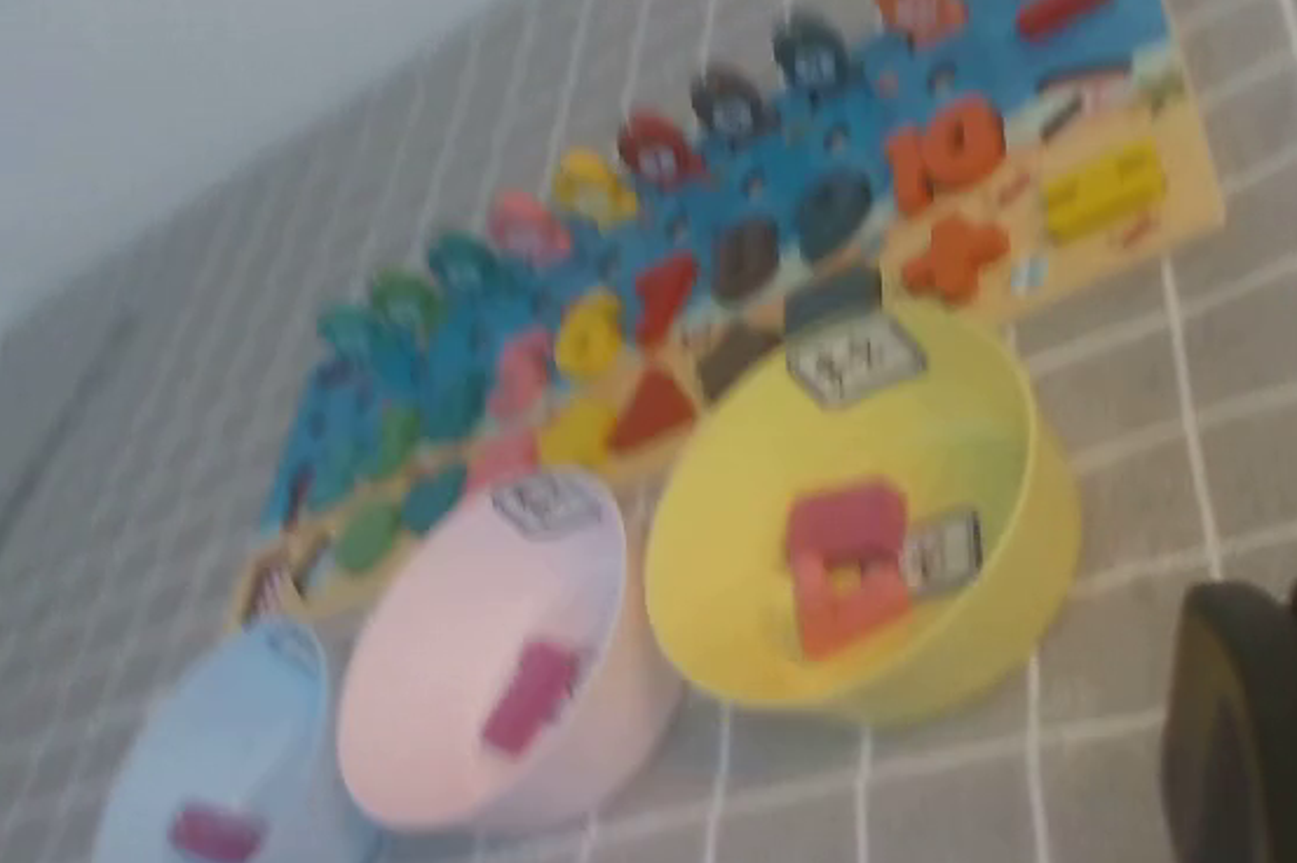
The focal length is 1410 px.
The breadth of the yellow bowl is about 5 inches.
